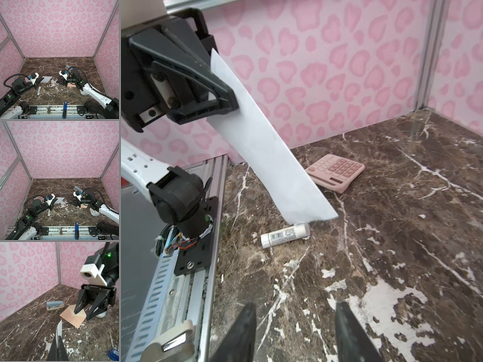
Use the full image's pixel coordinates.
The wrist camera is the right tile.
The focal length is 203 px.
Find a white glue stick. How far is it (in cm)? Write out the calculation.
Position in the image: (285, 235)
Endpoints: (260, 241), (308, 229)
Size in the image = √((308 − 260)² + (241 − 229)²) = 49 px
Real size ≈ 9.7 cm
Distance = focal length × real size ÷ size in the image = 203 × 9.7 ÷ 49 = 40.2 cm
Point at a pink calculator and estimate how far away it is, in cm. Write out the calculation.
Position in the image: (336, 171)
Endpoints: (311, 164), (353, 179)
Size in the image = √((353 − 311)² + (179 − 164)²) = 45 px
Real size ≈ 11.7 cm
Distance = focal length × real size ÷ size in the image = 203 × 11.7 ÷ 45 = 52.8 cm
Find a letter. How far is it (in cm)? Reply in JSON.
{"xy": [266, 150], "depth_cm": 15.0}
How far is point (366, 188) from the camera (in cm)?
47.5
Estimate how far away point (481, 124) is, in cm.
56.6
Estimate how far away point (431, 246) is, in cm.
34.8
